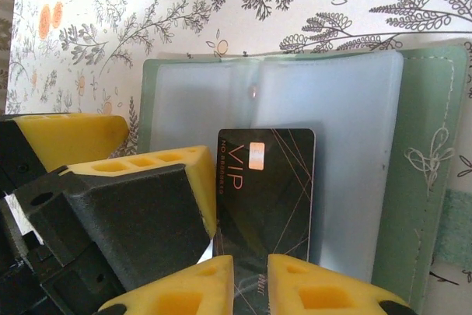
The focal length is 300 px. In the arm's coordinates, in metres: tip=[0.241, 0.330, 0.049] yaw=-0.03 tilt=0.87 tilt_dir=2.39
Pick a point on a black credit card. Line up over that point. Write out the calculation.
Black credit card: at (264, 164)
Spot straight below the gripper: (283, 257)
Offset right in the picture: about -0.006 m
Offset up in the picture: about 0.033 m
Picture right, in the arm's axes = (cos(yaw), sin(yaw)) = (cos(-0.03), sin(-0.03)) = (1.000, -0.030)
Picture up, in the arm's axes = (-sin(yaw), cos(yaw)) = (0.030, 1.000)
Move = offset right * picture right + offset up * picture up = -0.006 * (1.000, -0.030) + 0.033 * (0.030, 1.000) = (-0.005, 0.033) m
Goal = tip + move = (0.241, 0.330) + (-0.005, 0.033) = (0.236, 0.363) m
Length of the move = sqrt((-0.005)^2 + 0.033^2) = 0.033 m
Lined up already (within 0.02 m)? 0.033 >= 0.02, so no
